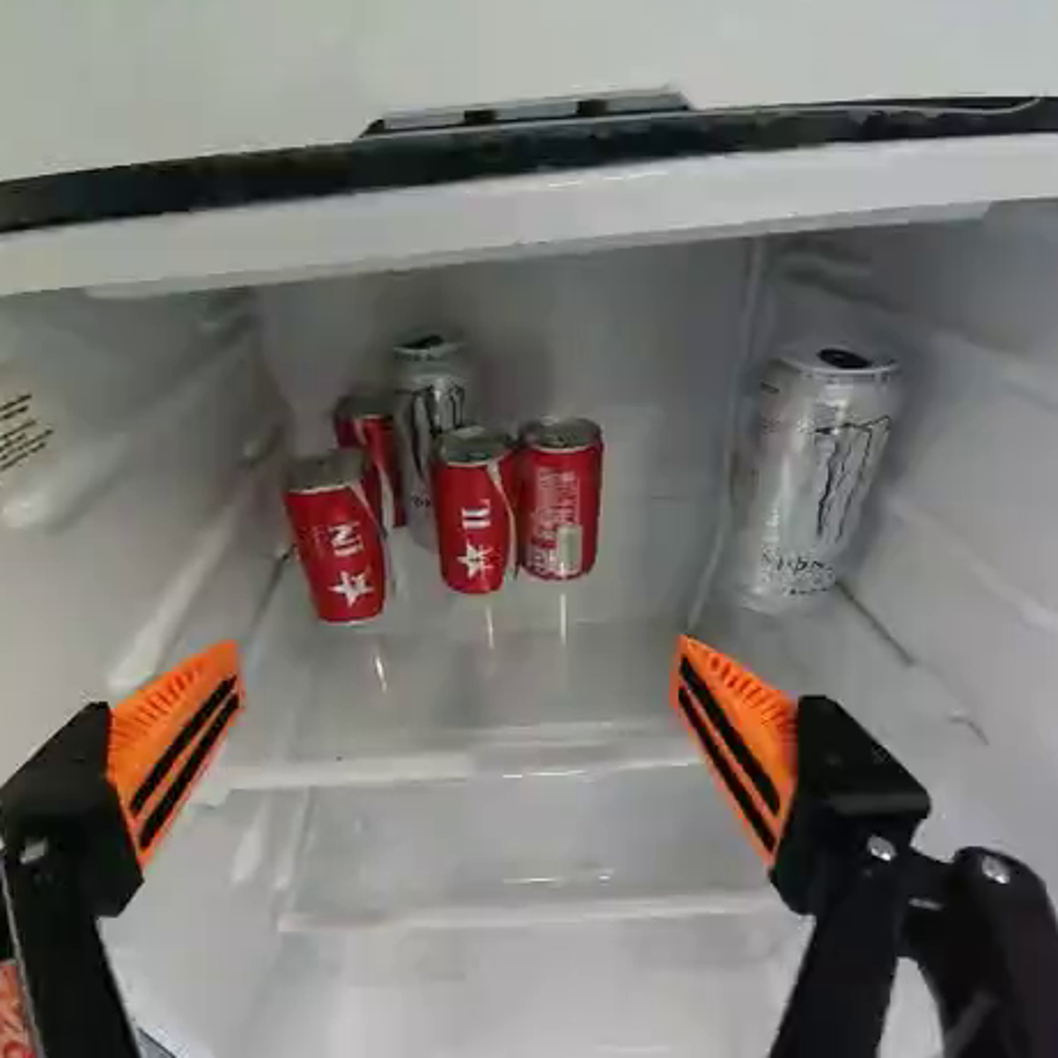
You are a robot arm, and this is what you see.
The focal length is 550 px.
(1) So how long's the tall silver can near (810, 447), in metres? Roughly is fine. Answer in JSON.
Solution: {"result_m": 0.16}
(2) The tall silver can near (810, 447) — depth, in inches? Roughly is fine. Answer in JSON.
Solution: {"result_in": 11}
